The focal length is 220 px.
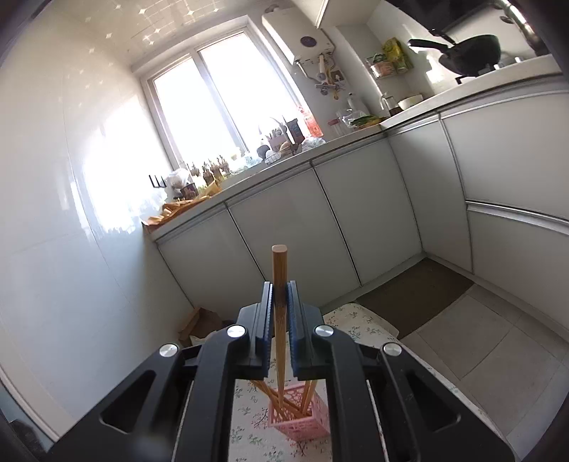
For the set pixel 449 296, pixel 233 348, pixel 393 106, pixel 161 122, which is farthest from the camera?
pixel 161 122

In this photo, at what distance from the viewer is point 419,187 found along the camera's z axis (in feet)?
2.670

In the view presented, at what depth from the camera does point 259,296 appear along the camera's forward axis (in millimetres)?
991

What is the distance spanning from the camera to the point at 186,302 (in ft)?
3.173

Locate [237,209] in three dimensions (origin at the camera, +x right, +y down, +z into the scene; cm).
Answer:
(-18.0, -11.0, 90.8)

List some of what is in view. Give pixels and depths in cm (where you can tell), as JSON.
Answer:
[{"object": "pink holder", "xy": [303, 422], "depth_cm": 22.7}, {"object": "wooden chopstick", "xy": [279, 273]}, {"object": "wok", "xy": [469, 59]}]

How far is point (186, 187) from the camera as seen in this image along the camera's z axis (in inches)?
55.24

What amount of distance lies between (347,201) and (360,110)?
2.428 ft

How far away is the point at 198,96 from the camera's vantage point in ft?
4.574

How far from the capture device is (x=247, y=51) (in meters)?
1.317

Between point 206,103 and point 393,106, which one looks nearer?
point 393,106

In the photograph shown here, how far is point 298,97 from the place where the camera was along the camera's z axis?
4.470ft

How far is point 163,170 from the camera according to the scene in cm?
132.8

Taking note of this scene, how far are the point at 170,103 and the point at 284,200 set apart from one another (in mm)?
1395

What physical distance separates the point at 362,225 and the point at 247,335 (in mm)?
965

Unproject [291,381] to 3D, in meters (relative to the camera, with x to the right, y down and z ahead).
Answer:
(0.025, 0.319, 0.402)

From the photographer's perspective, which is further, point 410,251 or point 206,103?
point 206,103

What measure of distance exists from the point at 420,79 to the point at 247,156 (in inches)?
51.38
